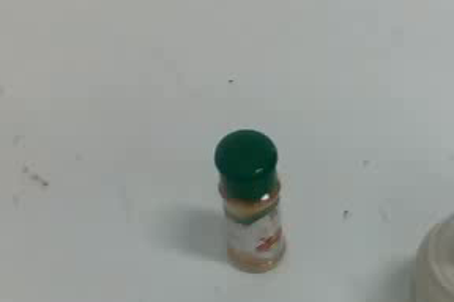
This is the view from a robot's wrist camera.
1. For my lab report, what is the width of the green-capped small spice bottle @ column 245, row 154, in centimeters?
3.1 centimetres
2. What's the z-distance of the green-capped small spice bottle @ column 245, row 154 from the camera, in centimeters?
53.5 centimetres
